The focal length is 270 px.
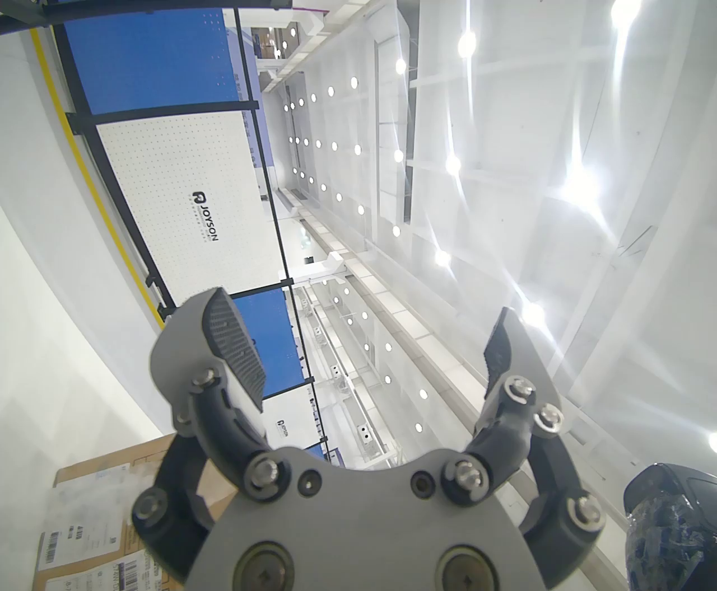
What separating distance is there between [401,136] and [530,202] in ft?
9.541

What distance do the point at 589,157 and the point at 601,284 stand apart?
153.9 cm

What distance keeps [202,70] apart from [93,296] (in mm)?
1593

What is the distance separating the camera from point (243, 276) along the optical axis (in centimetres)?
236.5

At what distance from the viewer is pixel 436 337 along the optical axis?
233.27 inches

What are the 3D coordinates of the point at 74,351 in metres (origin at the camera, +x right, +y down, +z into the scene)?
(-0.473, 0.091, 0.405)

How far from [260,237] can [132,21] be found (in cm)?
153.7

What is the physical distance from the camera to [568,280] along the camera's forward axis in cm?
360.0

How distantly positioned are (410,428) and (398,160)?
19.733 feet

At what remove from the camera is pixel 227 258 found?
7.303 feet

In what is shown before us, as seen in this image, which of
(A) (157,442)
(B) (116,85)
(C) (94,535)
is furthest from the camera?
(B) (116,85)

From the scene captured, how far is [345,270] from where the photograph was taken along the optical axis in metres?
8.120

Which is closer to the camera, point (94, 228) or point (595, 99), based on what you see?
point (94, 228)

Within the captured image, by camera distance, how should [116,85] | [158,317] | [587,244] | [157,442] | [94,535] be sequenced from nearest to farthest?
[94,535]
[157,442]
[116,85]
[158,317]
[587,244]

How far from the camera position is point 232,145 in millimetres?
1912

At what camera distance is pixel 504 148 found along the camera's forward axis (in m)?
3.744

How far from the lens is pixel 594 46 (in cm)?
246.7

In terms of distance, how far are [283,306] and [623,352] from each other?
4.071 m

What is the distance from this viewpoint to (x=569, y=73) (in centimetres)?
277.4

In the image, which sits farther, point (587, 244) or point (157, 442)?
point (587, 244)

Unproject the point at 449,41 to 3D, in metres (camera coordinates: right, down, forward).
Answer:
(1.233, -3.746, 3.730)

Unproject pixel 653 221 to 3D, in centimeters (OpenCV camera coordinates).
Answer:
(306.7, -78.5, 261.6)

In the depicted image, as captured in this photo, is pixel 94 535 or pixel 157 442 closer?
pixel 94 535
